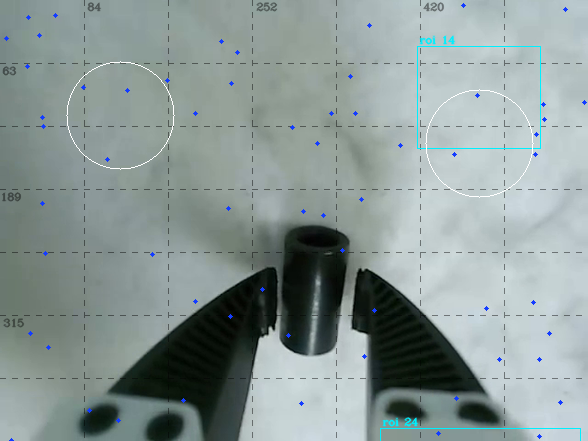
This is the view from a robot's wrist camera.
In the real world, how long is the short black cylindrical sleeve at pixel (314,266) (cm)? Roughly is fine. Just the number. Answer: 4
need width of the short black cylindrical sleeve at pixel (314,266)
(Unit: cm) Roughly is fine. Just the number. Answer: 2
